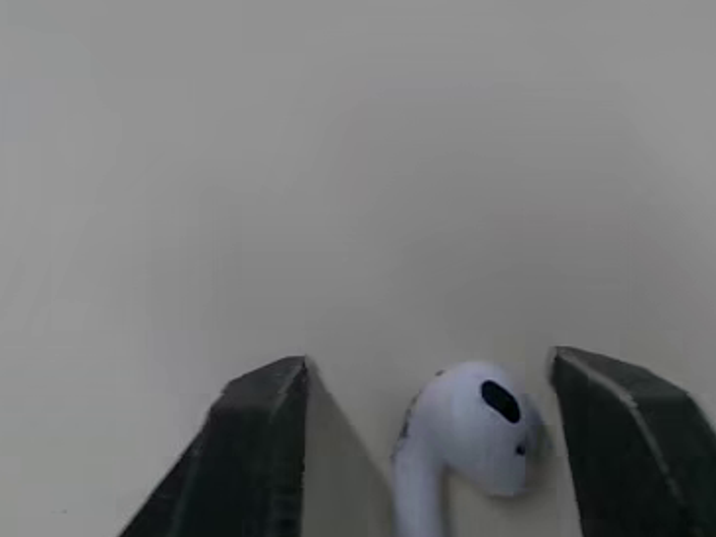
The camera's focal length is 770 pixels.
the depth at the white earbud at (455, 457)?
about 99mm

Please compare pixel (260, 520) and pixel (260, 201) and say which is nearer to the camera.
pixel (260, 520)

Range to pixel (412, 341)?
about 104mm

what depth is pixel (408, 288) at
about 106mm

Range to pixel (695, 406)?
about 74mm

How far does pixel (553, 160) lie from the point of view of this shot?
about 112mm

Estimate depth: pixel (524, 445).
about 99mm

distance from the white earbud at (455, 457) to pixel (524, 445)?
about 9mm

